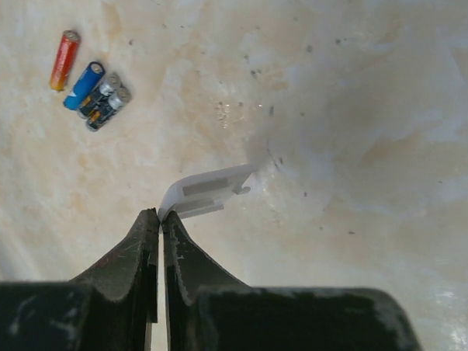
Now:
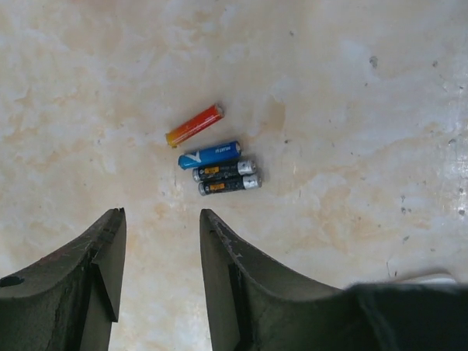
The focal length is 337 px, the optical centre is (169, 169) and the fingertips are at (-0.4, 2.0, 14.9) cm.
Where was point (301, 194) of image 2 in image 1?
[164, 97]
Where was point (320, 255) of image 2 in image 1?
[207, 162]
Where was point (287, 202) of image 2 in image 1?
[158, 111]
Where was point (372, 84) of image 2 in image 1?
out of view
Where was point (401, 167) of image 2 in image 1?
[229, 18]
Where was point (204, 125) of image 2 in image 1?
[65, 56]
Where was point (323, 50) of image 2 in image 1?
out of view
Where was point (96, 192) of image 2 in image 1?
[42, 161]
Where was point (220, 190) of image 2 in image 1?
[100, 120]
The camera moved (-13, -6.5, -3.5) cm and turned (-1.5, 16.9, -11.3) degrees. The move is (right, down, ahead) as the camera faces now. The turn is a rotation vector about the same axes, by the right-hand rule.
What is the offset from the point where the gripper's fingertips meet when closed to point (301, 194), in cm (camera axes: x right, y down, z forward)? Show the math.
In image 1: (164, 97)
Lens distortion: small
Without the rotation = (164, 97) rotated by (1.5, -16.9, 11.3) degrees = (78, 75)
Shift in x = 78 - 301 = -223 px
Pixels from centre = 78 - 169 = -91 px
Depth = (focal length × move right - pixels from centre × move ahead) / shift = (337 × (-13) - (-91) × (-3.5)) / (-223) = (-4381 - 318.5) / (-223) = -4699.5 / (-223) = 21.1 cm
Right of the camera = (x - centre x) × depth / focal length = (301 - 169) × 21.1 / 337 = 8.3 cm
Down from the camera = (y - centre y) × depth / focal length = (194 - 169) × 21.1 / 337 = 1.6 cm
Offset = (right, down, depth) - fingertips = (8.3, 1.6, 21.1) - (-0.4, 2.0, 14.9) = (8.7, -0.4, 6.2) cm
Would the fingertips close on that exact spot? no
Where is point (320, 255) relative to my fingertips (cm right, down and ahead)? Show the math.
In image 1: (207, 162)
Lens distortion: small
Without the rotation = (207, 162) rotated by (1.5, -16.9, 11.3) degrees = (109, 151)
Shift in x = 109 - 320 = -211 px
Pixels from centre = 109 - 169 = -60 px
Depth = (focal length × move right - pixels from centre × move ahead) / shift = (337 × (-13) - (-60) × (-3.5)) / (-211) = (-4381 - 210) / (-211) = -4591 / (-211) = 21.8 cm
Right of the camera ≈ 9.9 cm
Down from the camera ≈ 5.7 cm
Offset = (right, down, depth) - fingertips = (9.9, 5.7, 21.8) - (-0.4, 2.0, 14.9) = (10.3, 3.7, 6.9) cm
Would the fingertips close on that exact spot? no
